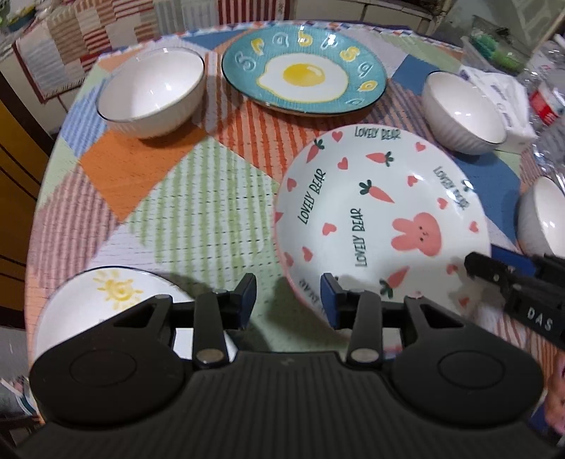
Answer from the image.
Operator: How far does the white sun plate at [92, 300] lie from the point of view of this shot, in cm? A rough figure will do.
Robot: 16
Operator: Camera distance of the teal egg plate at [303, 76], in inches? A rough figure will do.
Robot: 11
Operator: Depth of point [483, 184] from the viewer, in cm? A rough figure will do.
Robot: 25
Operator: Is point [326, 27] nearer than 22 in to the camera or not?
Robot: Yes.
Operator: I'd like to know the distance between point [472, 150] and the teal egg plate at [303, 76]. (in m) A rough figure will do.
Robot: 0.22
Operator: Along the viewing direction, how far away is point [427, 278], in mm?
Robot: 197
